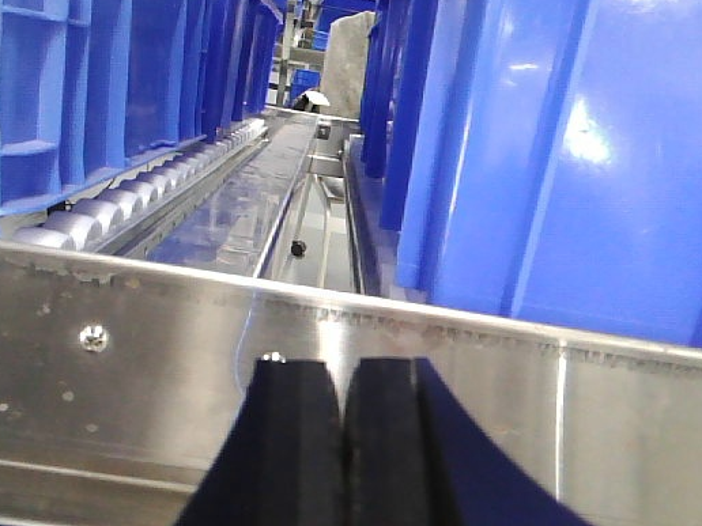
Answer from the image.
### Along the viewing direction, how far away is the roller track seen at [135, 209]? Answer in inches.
Approximately 16.3 in.

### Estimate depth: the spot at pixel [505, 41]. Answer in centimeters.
Approximately 22.1 cm.

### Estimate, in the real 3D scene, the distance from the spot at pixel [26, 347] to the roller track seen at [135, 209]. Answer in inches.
Approximately 8.0 in.

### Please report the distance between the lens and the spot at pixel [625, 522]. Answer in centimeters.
Approximately 24.0 cm.

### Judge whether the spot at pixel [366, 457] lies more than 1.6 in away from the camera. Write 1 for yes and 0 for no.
1

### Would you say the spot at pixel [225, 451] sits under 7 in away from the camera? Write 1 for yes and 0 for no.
1

